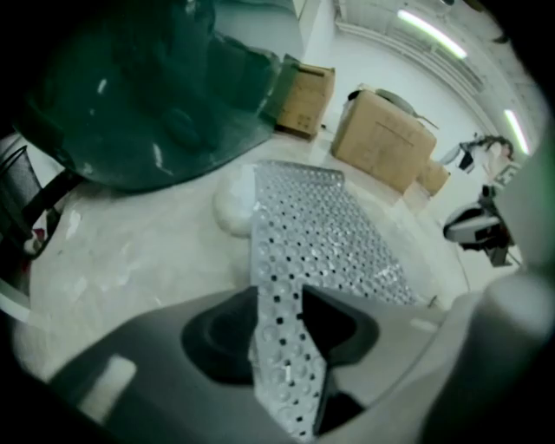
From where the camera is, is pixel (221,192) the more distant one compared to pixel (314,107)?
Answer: no
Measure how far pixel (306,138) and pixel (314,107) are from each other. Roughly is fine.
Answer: 9 inches
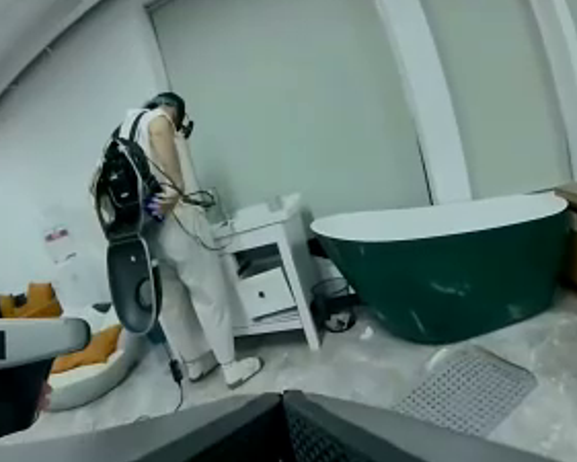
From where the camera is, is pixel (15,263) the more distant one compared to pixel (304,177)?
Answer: yes
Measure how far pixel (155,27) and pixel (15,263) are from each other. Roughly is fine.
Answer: 111 inches
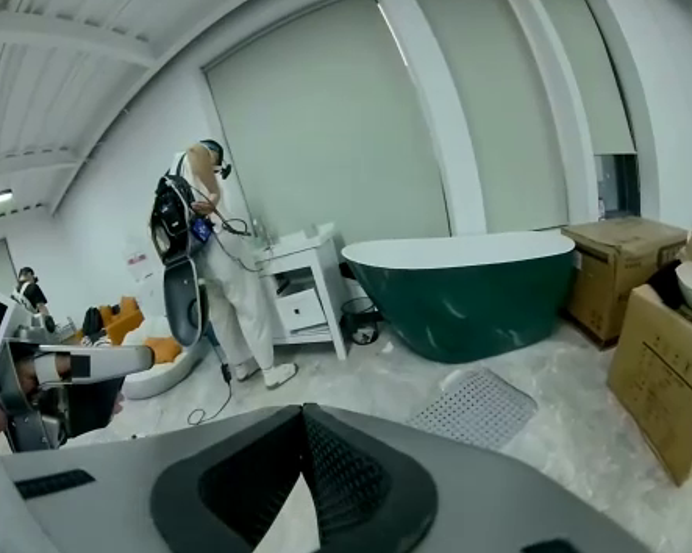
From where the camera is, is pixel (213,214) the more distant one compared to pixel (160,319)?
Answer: no
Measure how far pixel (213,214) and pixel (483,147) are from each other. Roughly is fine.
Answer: 68 inches
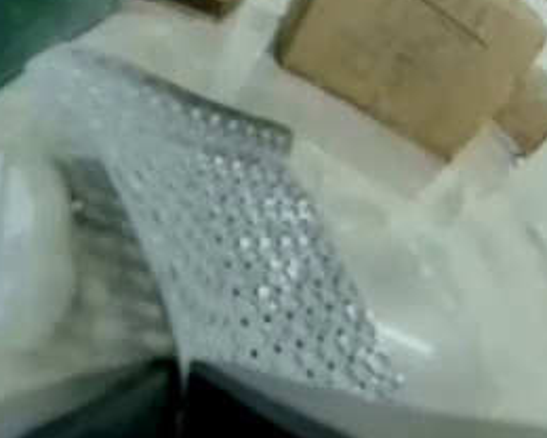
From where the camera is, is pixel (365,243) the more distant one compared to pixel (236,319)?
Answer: yes
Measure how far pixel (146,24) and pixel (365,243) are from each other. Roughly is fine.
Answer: 25 inches
